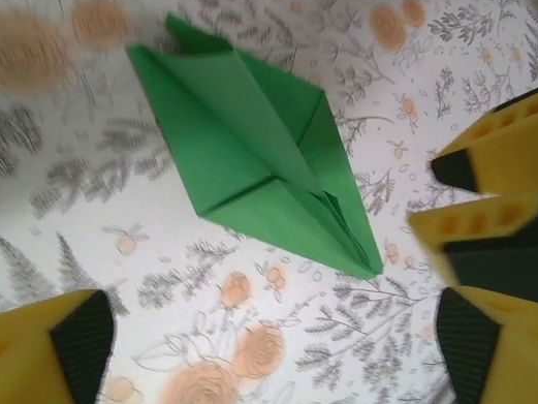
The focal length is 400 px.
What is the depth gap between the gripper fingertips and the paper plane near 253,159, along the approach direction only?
The paper plane near 253,159: 0.149 metres.
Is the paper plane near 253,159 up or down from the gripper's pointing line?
It's down.
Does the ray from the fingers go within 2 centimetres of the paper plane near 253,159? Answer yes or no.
no
